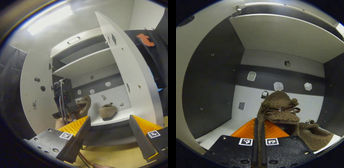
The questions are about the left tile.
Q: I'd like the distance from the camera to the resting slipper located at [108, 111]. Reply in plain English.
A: In this image, the depth of the resting slipper located at [108, 111] is roughly 0.344 metres.
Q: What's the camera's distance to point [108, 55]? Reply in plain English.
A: By my estimate, point [108, 55] is 0.472 metres from the camera.
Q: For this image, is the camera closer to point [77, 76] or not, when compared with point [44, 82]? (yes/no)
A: no
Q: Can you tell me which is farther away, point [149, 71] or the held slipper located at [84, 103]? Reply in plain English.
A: Between point [149, 71] and the held slipper located at [84, 103], the greater distance from the camera belongs to the held slipper located at [84, 103].
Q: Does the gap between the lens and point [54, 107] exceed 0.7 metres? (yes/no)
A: no
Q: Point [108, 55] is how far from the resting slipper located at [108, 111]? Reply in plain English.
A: The resting slipper located at [108, 111] and point [108, 55] are 0.418 metres apart.
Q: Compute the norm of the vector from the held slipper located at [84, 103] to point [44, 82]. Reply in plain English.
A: The estimated distance from point [44, 82] to the held slipper located at [84, 103] is 0.317 metres.
